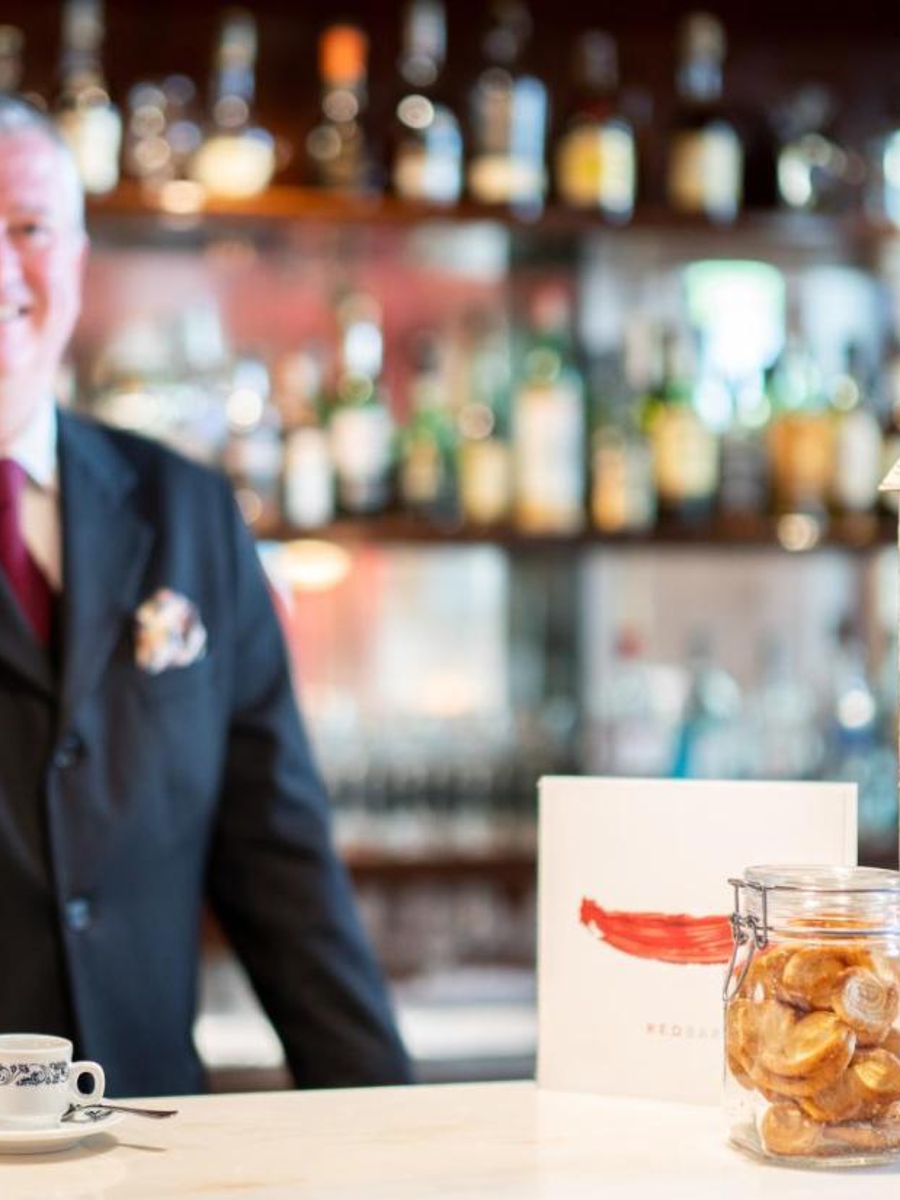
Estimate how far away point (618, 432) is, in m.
3.311
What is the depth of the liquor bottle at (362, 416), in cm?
327.9
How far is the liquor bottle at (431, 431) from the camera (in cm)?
338.1
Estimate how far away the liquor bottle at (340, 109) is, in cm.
333.2
